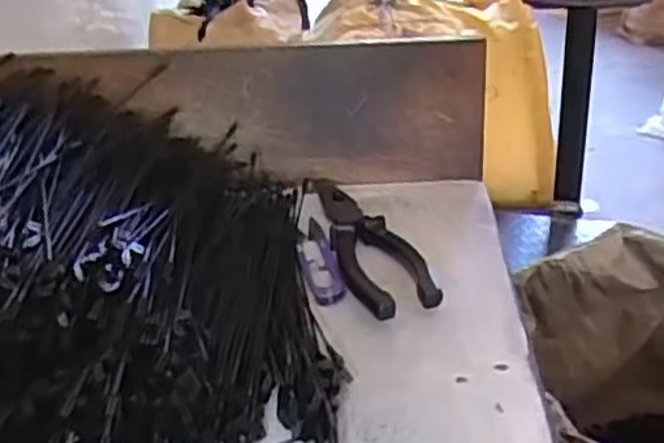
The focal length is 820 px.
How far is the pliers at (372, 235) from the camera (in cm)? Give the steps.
Opposite edges: (313, 181), (436, 307)
True size parallel to the image plane ≈ 11.8 cm
Size in the image = √((436 - 313)² + (307 - 181)²) = 176 px
Distance = focal length · true size / size in the image = 820 · 11.8 / 176 = 55.0 cm
